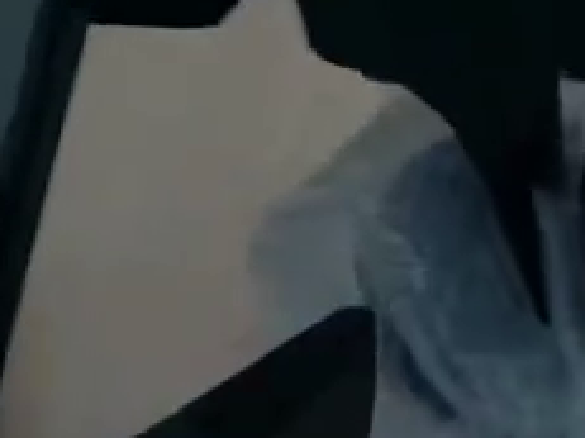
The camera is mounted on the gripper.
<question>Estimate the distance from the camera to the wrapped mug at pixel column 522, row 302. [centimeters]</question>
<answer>approx. 18.2 cm</answer>
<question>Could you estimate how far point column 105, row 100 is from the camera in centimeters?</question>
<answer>approx. 34.6 cm</answer>
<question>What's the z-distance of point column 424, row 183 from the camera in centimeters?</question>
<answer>approx. 18.6 cm</answer>
